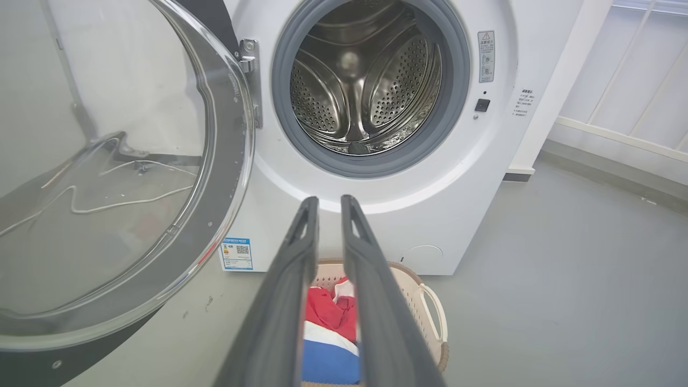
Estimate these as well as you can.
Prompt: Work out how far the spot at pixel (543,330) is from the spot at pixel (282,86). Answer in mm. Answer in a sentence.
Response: distance from the spot at pixel (543,330) to the spot at pixel (282,86) is roughly 816 mm

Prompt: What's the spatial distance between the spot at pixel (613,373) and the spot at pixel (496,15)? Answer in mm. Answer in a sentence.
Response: The 3D distance between the spot at pixel (613,373) and the spot at pixel (496,15) comes to 794 mm.

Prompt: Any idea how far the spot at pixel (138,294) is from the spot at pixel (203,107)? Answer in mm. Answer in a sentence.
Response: A string stretched from the spot at pixel (138,294) to the spot at pixel (203,107) would measure 213 mm.

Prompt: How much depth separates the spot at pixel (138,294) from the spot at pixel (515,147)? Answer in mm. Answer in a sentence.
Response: Behind the spot at pixel (138,294), at a greater camera distance, sits the spot at pixel (515,147), by 245 mm.

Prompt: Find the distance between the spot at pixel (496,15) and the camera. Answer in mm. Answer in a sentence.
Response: The camera is separated from the spot at pixel (496,15) by 393 mm.

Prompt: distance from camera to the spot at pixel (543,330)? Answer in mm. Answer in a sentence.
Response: From where the picture was taken, the spot at pixel (543,330) is about 628 mm away.

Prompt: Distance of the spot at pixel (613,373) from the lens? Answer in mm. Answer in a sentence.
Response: Along the camera's viewing axis, the spot at pixel (613,373) is 544 mm out.

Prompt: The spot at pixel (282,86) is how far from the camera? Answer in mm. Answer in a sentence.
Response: Seen from the camera, the spot at pixel (282,86) lies at a depth of 441 mm.

